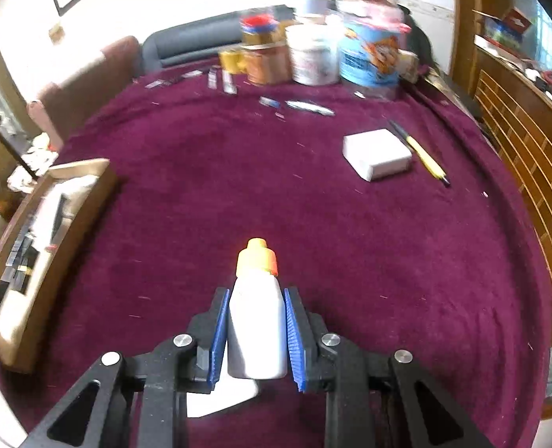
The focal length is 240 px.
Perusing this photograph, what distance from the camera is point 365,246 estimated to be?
0.625 feet

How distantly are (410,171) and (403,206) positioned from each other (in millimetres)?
55

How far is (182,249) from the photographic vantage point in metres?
0.207

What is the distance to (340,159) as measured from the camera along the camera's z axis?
0.252 m

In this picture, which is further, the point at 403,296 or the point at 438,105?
the point at 438,105

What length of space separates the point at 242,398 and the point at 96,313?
163 mm

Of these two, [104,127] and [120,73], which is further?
[120,73]

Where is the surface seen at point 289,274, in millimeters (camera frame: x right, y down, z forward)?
(11, 39, 183)

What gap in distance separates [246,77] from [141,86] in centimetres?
35.0

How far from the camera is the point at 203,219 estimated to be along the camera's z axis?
0.735ft

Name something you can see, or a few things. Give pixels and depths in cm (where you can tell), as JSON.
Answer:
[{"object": "white box", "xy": [378, 158], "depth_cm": 21.4}, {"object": "tray", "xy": [82, 217], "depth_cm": 22.4}, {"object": "orange cap", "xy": [256, 260], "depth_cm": 12.2}, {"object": "wooden lattice rail", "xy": [536, 193]}, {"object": "yellow pen", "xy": [424, 158], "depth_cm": 23.8}]

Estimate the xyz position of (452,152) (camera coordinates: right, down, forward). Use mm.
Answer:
(230, -93, 243)

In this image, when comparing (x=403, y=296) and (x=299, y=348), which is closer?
(x=299, y=348)

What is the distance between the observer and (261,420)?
0.396 feet

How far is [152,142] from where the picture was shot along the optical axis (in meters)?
0.325

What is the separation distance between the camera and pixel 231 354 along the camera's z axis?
0.087m

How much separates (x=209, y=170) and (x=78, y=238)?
183mm

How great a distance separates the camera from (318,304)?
0.549 feet
